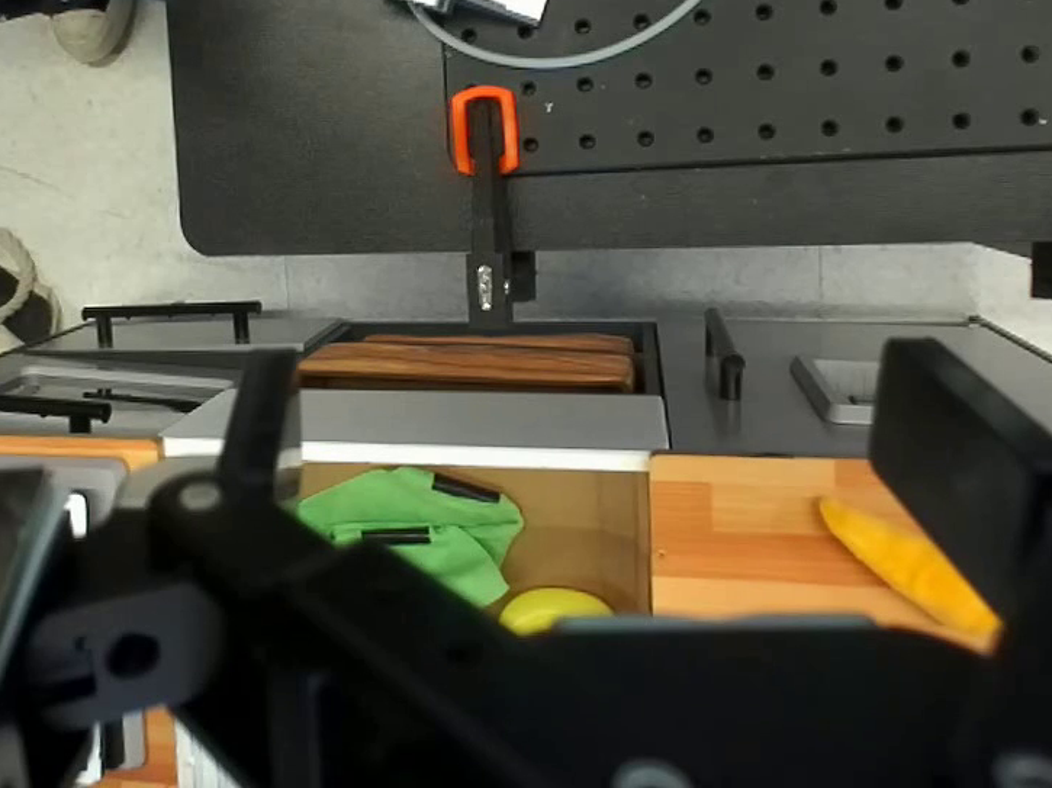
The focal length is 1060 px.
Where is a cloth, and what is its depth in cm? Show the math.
Location: (389, 499)
Edge pixels: (338, 484), (505, 556)
Size in the image = sqrt((505 - 338)**2 + (556 - 484)**2) = 182 px
Actual size ~ 13.4 cm
Distance = focal length * actual size / size in the image = 1060 * 13.4 / 182 = 78.0 cm
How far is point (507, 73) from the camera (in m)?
0.490
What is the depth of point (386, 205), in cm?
52.0
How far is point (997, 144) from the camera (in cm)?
44.5
